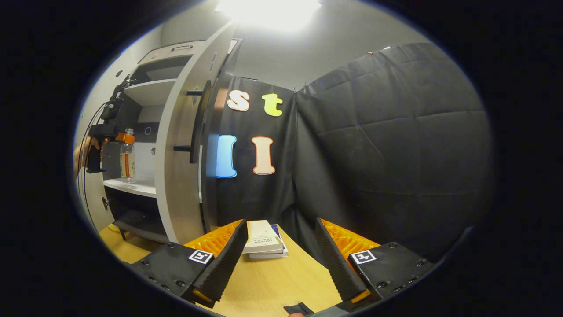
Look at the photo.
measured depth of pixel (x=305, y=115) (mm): 1089
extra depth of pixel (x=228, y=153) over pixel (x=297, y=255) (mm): 276
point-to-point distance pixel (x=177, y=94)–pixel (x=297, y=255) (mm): 745
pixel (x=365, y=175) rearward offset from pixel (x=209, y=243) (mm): 537
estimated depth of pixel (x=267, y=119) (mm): 1057
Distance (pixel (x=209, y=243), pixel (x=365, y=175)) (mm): 727
